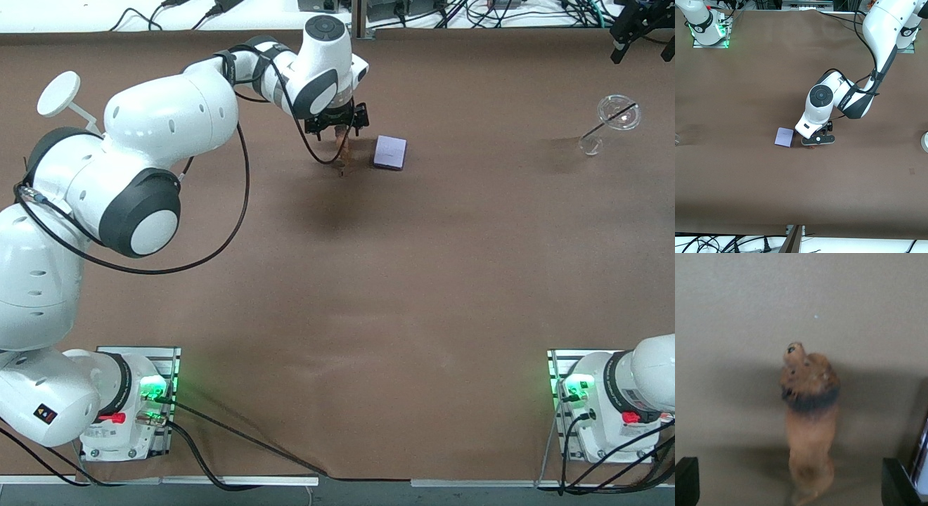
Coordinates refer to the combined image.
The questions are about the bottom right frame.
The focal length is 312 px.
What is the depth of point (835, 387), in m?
0.163
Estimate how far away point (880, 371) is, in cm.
22.8
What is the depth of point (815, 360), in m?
0.163
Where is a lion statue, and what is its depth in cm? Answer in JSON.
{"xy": [808, 428], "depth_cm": 16.9}
